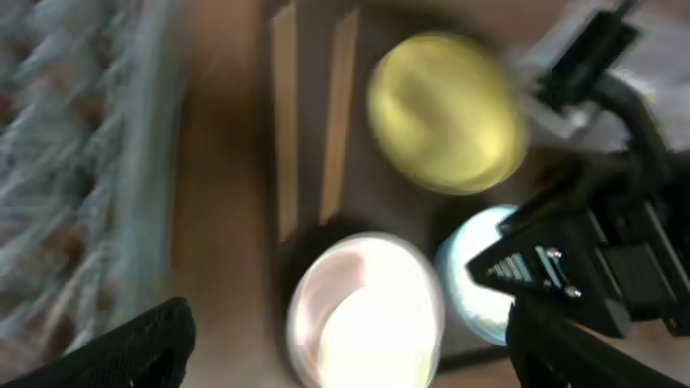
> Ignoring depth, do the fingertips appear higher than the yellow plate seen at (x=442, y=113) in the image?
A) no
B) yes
A
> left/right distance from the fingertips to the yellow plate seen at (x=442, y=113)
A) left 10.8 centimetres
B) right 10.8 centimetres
B
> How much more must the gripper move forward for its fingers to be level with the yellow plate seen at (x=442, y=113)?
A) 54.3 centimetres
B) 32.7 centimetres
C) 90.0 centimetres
B
